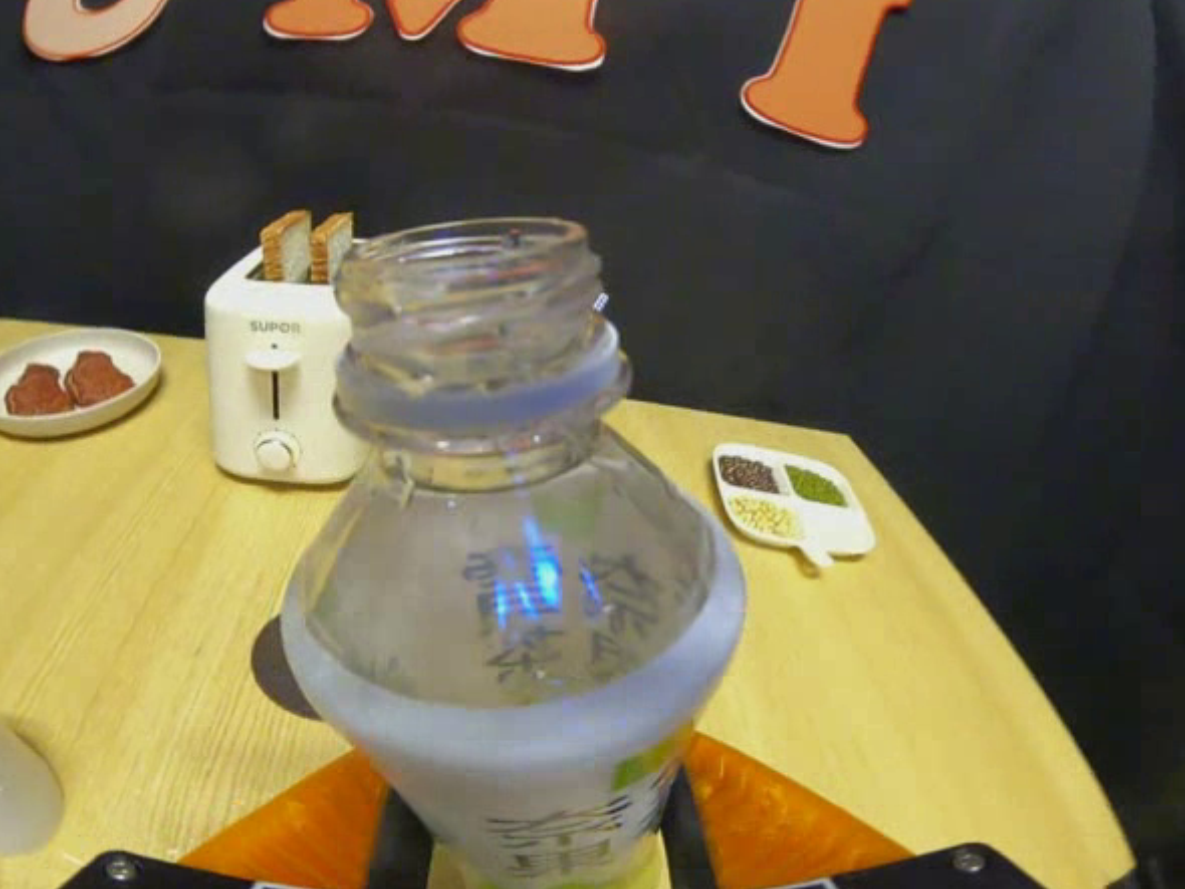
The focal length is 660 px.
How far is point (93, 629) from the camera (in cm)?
29.9
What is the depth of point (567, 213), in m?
0.62
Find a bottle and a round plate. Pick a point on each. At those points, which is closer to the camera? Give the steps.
Bottle: at (517, 582), depth ≈ 7.3 cm
Round plate: at (133, 352), depth ≈ 57.6 cm
Comparison: 7.3 < 57.6
Answer: bottle
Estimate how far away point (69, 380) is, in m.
0.51
